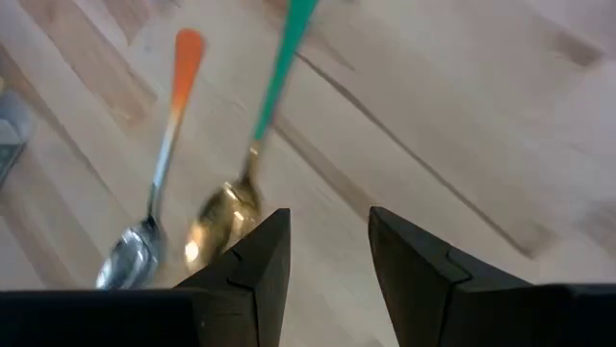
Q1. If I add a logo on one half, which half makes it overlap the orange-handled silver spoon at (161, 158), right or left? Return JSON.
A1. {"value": "left"}

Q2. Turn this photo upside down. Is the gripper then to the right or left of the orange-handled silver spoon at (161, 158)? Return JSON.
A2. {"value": "left"}

